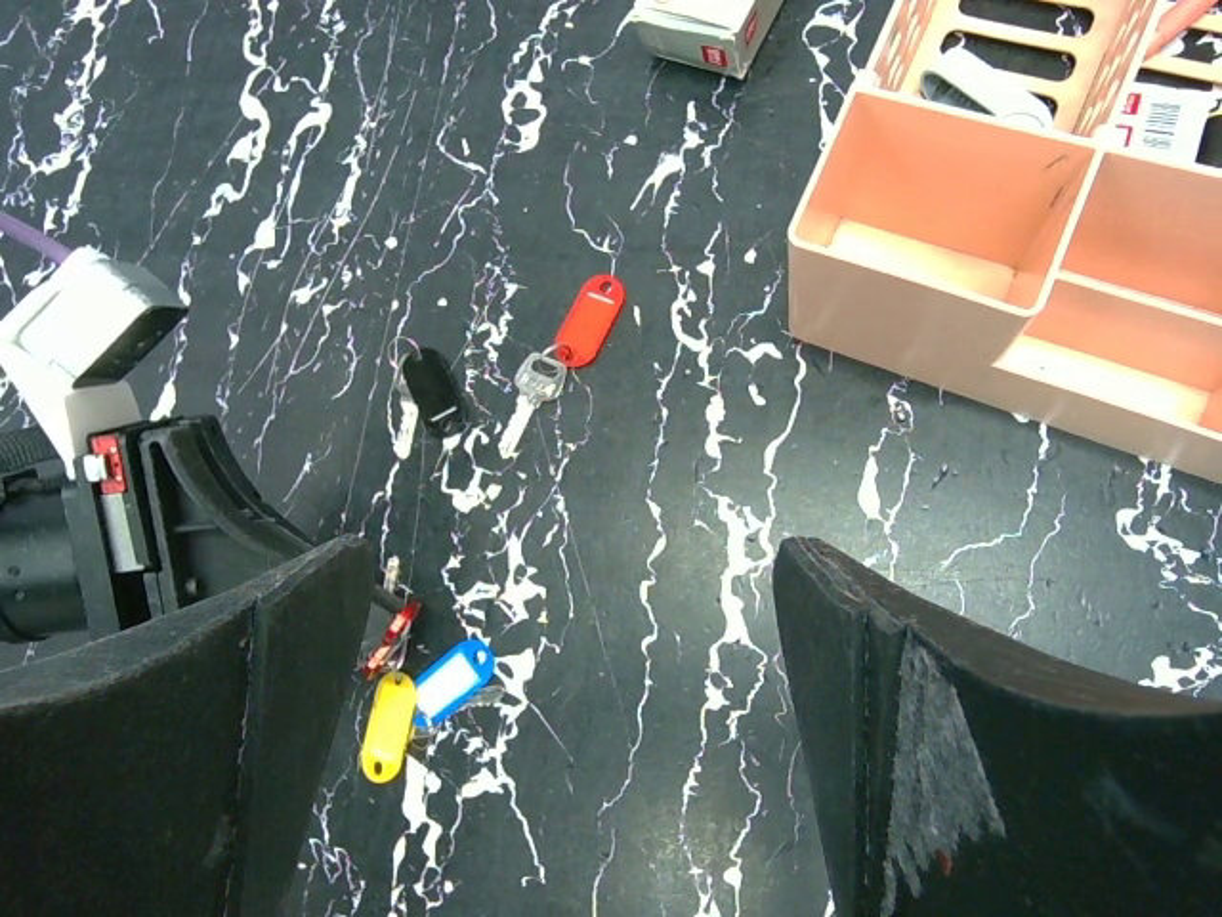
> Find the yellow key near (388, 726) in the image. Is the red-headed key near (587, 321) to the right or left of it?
Right.
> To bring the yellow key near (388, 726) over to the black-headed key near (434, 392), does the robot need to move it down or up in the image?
Up.
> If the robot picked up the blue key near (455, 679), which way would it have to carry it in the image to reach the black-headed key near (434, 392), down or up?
Up.
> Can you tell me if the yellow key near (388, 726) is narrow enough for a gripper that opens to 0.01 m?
No.
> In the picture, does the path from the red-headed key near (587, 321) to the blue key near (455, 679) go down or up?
Down.
